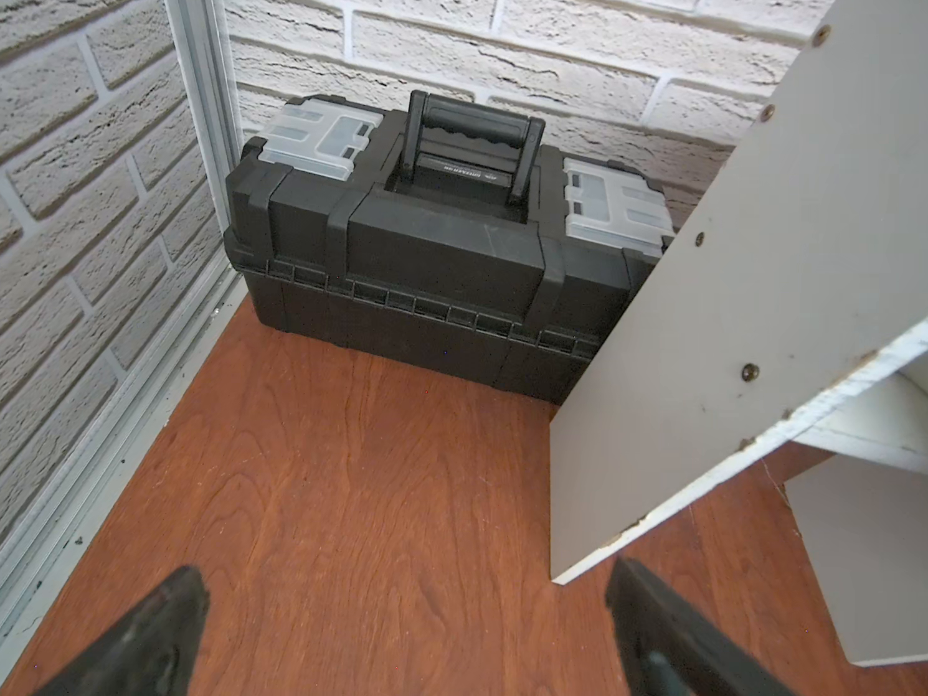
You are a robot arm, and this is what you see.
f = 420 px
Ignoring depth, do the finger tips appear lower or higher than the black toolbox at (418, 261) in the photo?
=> Lower
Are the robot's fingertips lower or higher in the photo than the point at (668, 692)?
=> Higher
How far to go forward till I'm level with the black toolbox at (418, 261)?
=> 11.0in
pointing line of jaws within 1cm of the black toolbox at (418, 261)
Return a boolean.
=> False
